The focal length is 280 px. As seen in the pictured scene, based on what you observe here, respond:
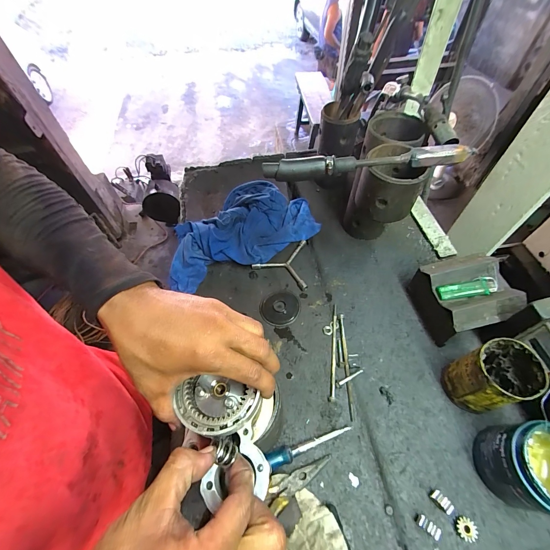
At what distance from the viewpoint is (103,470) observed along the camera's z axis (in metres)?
0.371

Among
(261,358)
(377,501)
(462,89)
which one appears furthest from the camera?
(462,89)

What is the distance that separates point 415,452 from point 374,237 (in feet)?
1.276

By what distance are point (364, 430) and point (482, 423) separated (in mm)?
178

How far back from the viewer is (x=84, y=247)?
255 mm

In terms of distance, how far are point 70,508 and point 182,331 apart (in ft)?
0.840

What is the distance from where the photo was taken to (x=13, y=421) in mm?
241

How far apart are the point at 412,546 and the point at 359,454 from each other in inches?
4.20

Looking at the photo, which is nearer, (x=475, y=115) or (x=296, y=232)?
(x=296, y=232)

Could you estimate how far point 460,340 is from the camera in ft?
1.601

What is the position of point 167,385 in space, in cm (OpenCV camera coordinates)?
(-9.0, 9.3, 24.0)

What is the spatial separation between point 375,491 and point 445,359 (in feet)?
0.746

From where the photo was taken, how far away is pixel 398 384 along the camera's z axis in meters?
0.452

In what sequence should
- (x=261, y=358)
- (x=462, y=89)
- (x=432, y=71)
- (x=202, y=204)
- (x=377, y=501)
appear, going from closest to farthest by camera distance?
(x=261, y=358), (x=377, y=501), (x=432, y=71), (x=202, y=204), (x=462, y=89)

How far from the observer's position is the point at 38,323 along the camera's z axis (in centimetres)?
28.8

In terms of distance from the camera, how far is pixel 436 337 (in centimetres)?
48.2

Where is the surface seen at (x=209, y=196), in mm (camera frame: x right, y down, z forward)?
(-169, -204, 732)

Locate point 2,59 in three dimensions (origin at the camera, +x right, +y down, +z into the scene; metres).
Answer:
(-1.019, -0.809, 1.051)

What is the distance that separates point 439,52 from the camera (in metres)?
0.483

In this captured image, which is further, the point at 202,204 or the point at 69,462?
the point at 202,204

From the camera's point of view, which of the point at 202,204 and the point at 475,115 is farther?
the point at 475,115

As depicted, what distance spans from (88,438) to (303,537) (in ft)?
0.937

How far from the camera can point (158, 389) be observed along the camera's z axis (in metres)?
0.241
